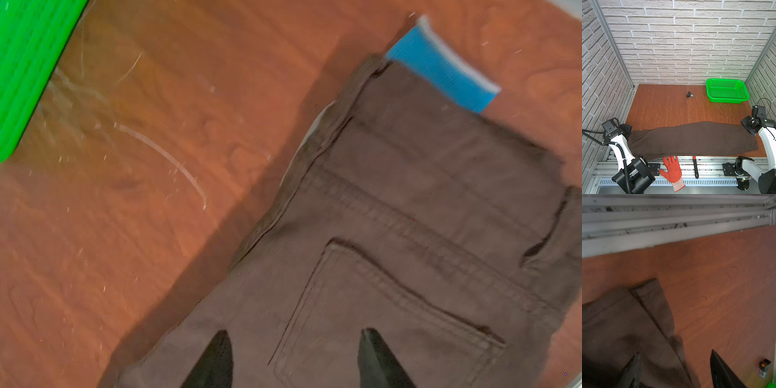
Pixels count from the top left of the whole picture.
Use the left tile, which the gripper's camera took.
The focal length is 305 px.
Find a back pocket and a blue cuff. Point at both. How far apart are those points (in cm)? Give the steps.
Back pocket: pixel (396, 299), depth ≈ 20.1 cm
Blue cuff: pixel (442, 63), depth ≈ 20.9 cm
Offset in the image plane ≈ 15.2 cm
Depth offset = 20.9 − 20.1 = 0.8 cm
Distance = √(offset in the image plane² + depth offset²) = √(15.2² + 0.8²) = 15.2 cm
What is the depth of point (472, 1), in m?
0.204
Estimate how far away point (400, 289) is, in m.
0.200
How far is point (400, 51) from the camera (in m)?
0.215
